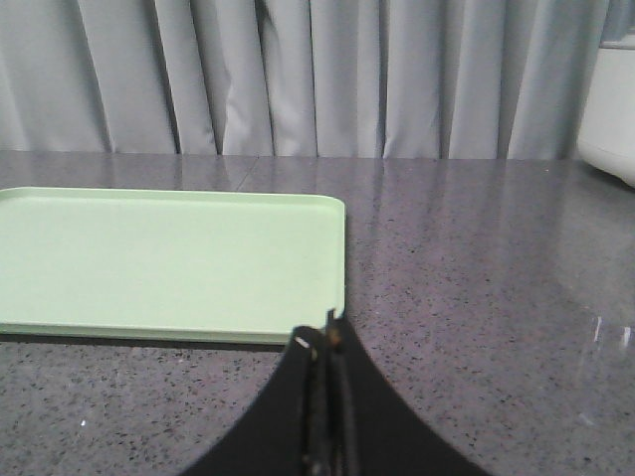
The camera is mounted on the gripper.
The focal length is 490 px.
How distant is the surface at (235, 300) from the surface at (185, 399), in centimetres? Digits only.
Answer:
9.6
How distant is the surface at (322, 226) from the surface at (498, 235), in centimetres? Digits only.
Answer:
16.1
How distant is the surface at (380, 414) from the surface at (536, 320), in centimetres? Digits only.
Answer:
27.8
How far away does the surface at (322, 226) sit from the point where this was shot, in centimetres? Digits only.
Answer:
46.5
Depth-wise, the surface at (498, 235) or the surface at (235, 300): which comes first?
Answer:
surface at (235, 300)
